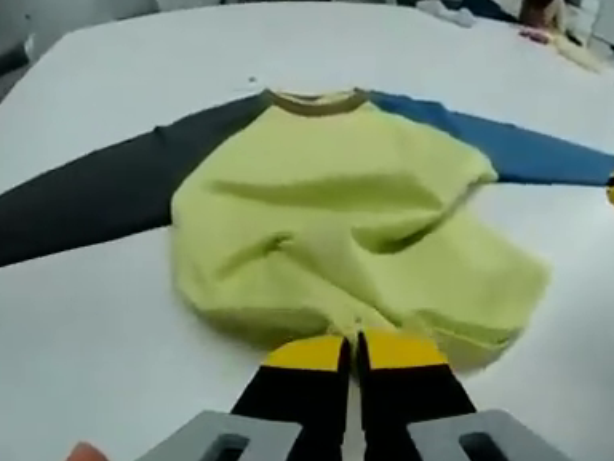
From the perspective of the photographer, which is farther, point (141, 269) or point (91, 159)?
point (91, 159)

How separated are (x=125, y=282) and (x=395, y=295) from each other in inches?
7.05

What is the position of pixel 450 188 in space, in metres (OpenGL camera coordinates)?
(0.109, 0.031, -0.243)

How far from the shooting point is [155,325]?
19.3cm

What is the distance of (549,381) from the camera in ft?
0.54

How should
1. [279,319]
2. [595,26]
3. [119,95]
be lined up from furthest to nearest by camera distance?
[595,26] → [119,95] → [279,319]

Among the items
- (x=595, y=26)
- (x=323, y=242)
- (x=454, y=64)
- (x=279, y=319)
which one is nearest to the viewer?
(x=279, y=319)

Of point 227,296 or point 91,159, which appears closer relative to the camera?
point 227,296

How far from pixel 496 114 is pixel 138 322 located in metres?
0.49

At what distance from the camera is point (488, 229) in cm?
25.5

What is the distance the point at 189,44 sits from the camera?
0.54 metres

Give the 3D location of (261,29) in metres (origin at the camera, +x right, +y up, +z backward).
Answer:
(-0.107, 0.406, -0.611)

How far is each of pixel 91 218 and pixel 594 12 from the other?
506.6cm

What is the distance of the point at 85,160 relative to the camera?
0.29 metres

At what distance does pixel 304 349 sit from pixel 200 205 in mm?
184

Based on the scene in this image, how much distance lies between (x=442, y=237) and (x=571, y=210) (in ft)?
0.60

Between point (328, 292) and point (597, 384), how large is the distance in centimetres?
20.6

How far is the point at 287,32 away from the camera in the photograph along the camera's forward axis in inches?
23.44

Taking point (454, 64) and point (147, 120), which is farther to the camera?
point (454, 64)

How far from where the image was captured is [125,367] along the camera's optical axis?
0.17 m

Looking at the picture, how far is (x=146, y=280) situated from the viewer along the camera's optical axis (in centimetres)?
21.4

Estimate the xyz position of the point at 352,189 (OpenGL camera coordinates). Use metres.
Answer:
(0.034, 0.031, -0.253)

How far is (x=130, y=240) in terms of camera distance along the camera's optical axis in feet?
0.77
